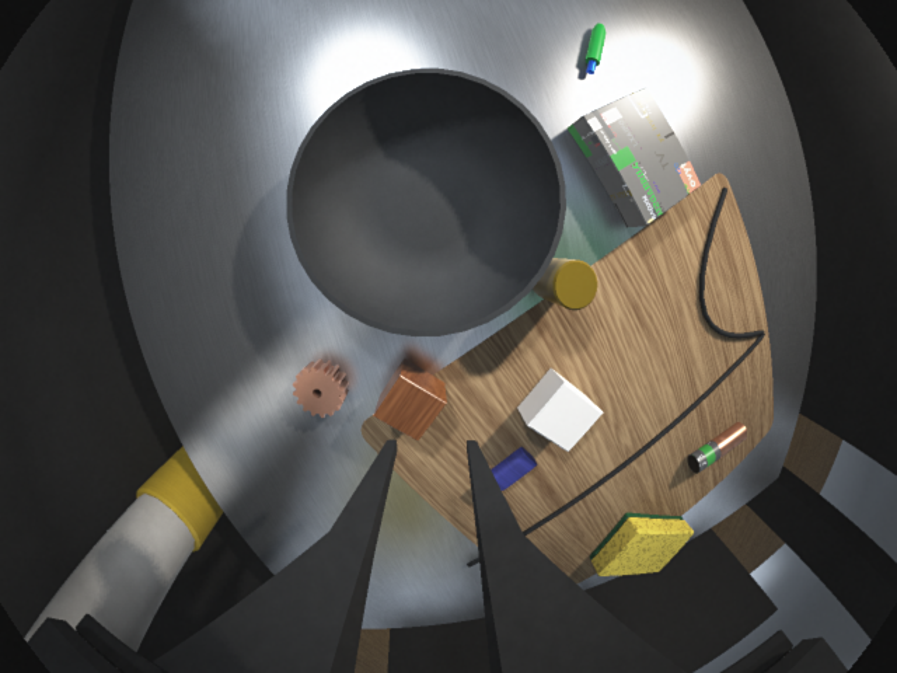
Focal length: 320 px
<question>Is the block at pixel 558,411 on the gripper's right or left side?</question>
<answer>Right</answer>
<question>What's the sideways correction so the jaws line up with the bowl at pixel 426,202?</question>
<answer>Left 0.5 cm</answer>
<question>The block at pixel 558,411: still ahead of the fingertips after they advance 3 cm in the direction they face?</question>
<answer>Yes</answer>
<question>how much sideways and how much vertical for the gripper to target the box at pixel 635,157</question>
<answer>Right 11.5 cm, up 13.4 cm</answer>
